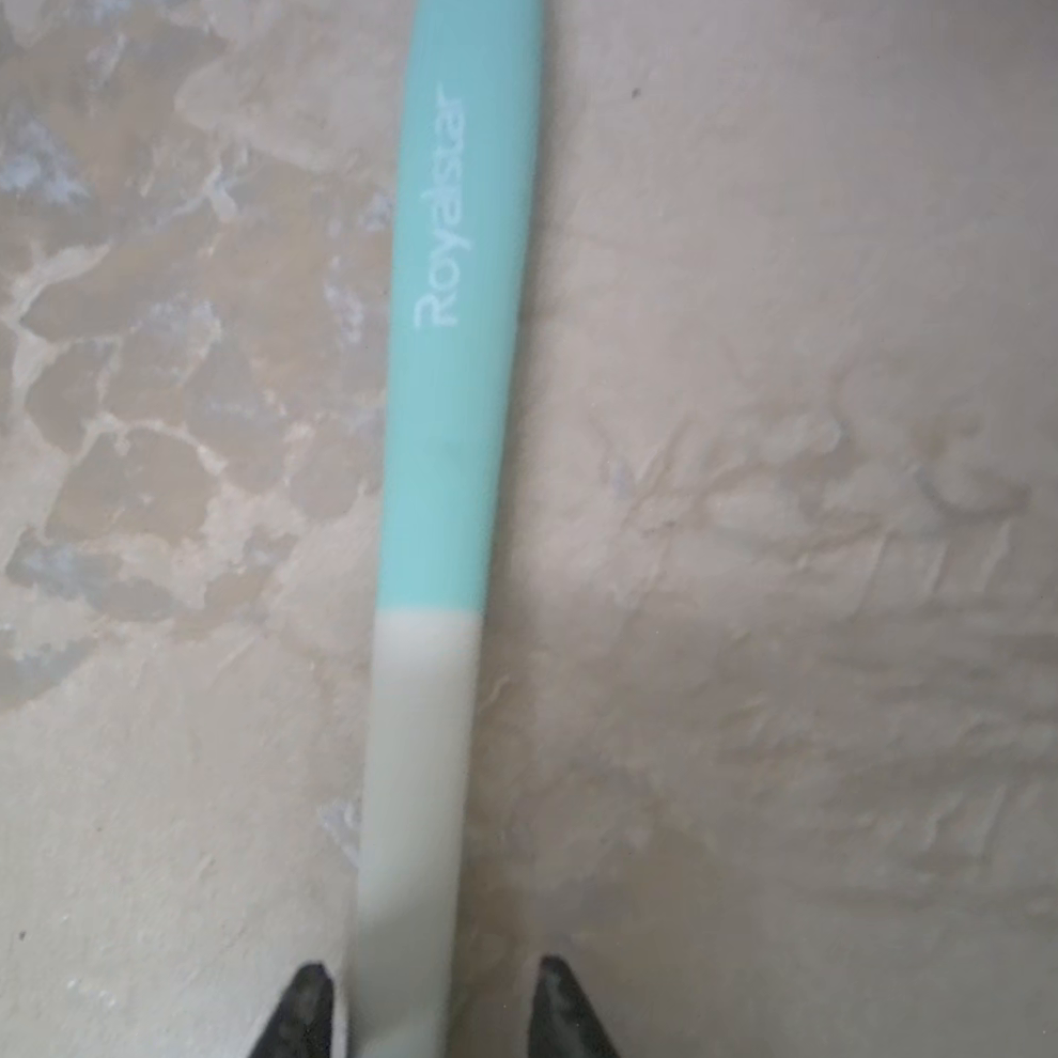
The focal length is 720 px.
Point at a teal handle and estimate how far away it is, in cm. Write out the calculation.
Position in the image: (476, 59)
Opposite edges: (391, 287), (519, 296)
Size in the image = sqrt((519 - 391)^2 + (296 - 287)^2) = 128 px
Actual size: about 1.9 cm
Distance = focal length * actual size / size in the image = 720 * 1.9 / 128 = 10.7 cm
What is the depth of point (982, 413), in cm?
10.0
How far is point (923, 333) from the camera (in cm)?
10.3
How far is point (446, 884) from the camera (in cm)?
9.9
